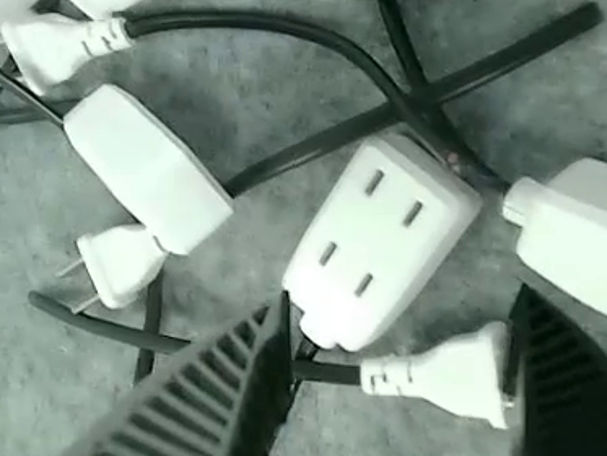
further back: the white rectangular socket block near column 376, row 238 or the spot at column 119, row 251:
spot at column 119, row 251
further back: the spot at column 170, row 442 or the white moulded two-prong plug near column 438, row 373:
white moulded two-prong plug near column 438, row 373
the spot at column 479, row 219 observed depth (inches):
7
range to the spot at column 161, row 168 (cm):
19
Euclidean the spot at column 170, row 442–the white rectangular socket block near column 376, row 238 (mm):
88
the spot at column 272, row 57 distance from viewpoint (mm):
190
